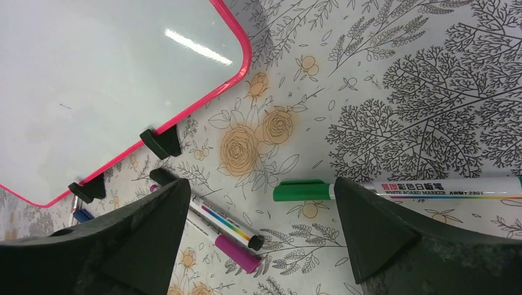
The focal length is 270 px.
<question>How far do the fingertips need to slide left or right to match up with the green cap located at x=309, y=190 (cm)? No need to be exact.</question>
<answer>3cm to the right</answer>
